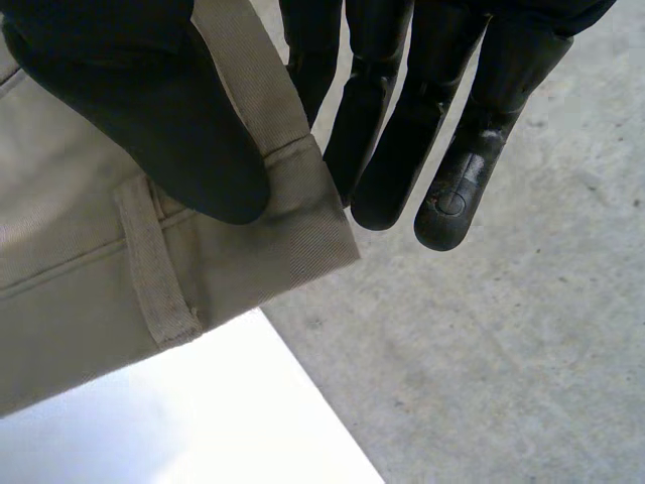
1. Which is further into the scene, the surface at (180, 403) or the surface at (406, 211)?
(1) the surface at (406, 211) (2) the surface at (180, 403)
1
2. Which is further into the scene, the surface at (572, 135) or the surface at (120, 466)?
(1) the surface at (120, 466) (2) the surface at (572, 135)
2
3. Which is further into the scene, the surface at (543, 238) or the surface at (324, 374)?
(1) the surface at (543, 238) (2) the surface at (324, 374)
2
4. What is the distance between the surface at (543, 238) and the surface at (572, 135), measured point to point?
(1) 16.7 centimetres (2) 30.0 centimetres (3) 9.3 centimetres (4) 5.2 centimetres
1
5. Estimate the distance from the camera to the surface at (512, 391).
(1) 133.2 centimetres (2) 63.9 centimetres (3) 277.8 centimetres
2
